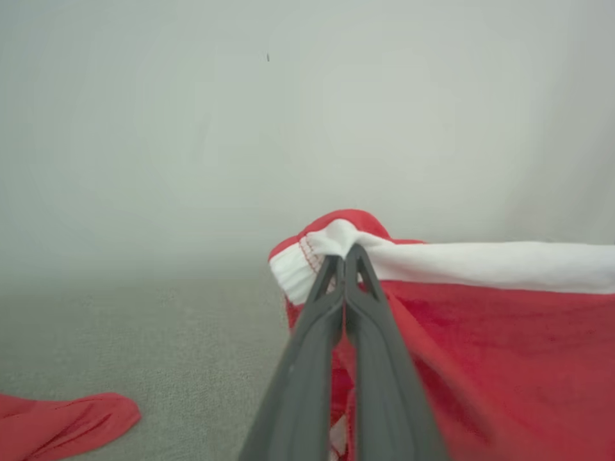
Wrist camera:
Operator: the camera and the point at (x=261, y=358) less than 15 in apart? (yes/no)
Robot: yes
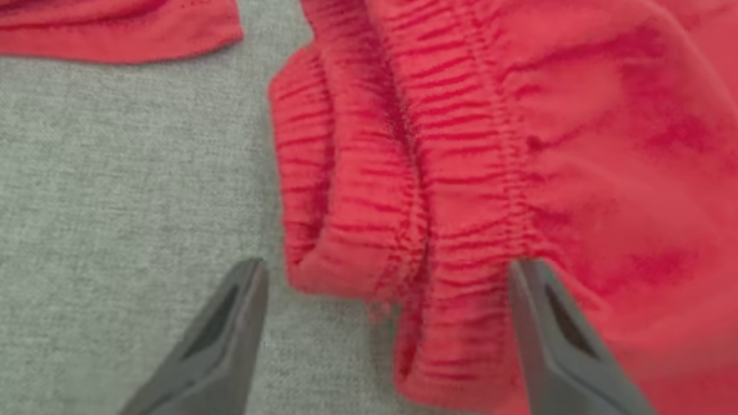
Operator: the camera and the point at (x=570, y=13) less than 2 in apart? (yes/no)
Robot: no
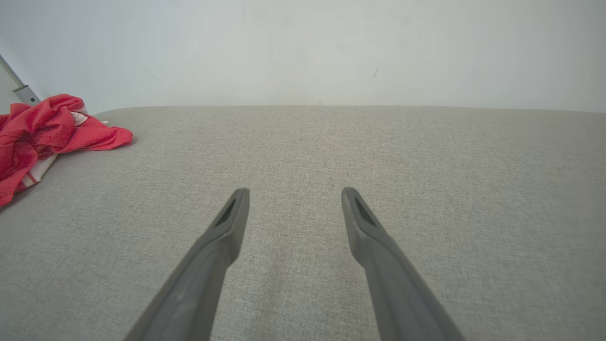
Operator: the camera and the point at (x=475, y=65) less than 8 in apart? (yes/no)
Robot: no
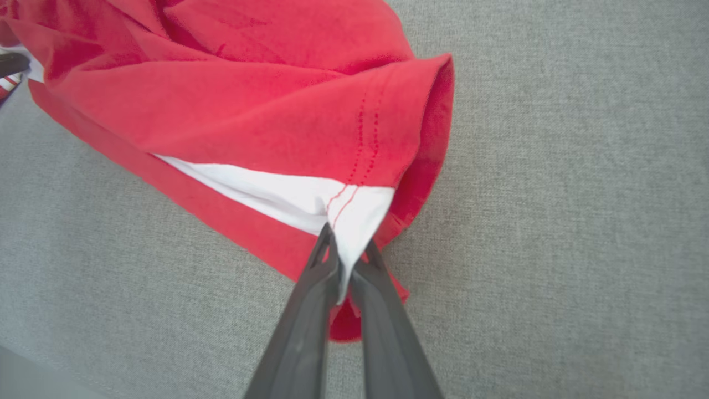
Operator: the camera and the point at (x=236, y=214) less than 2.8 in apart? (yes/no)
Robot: no
